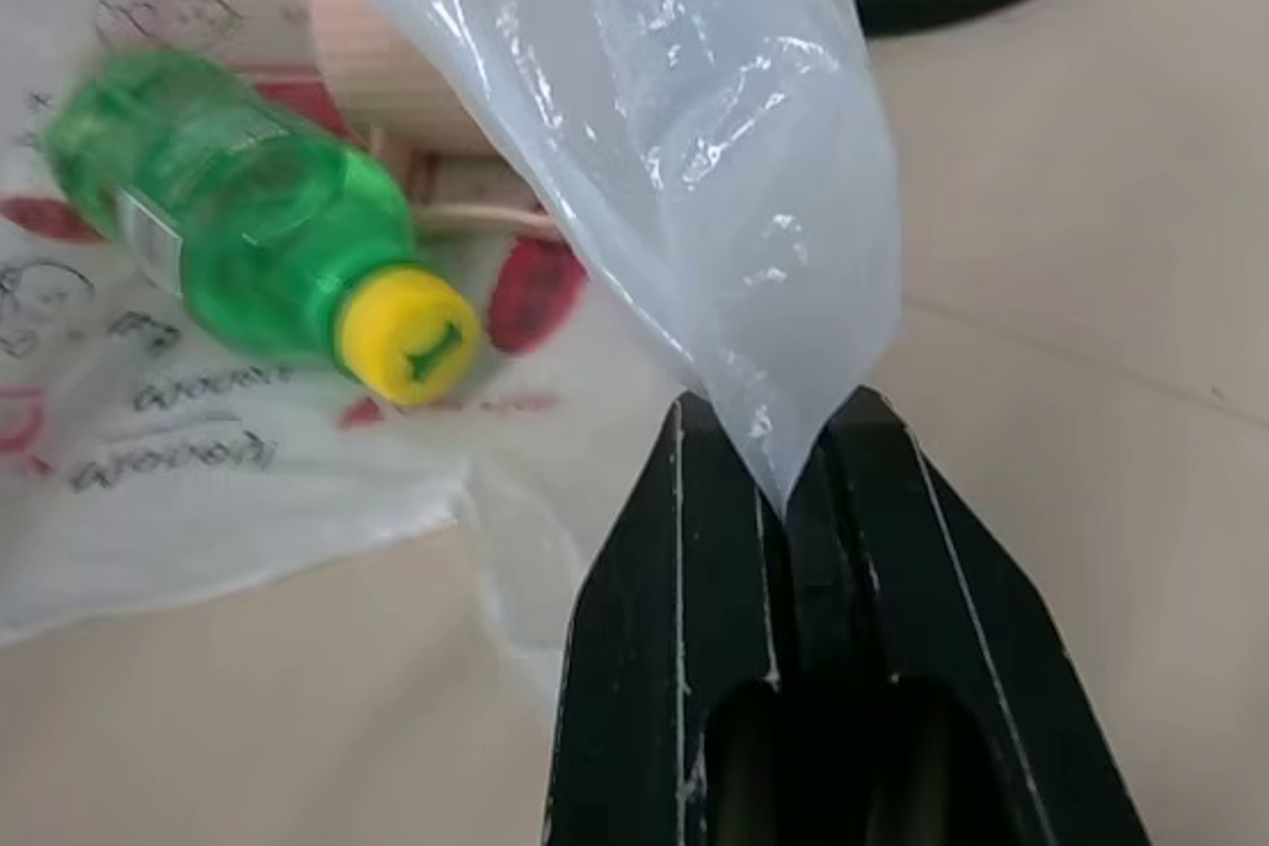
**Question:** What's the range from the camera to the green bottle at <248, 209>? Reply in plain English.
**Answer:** The range from the camera to the green bottle at <248, 209> is 198 mm.

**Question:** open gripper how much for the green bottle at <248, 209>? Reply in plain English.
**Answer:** Edge to edge, the green bottle at <248, 209> spans 52 mm.

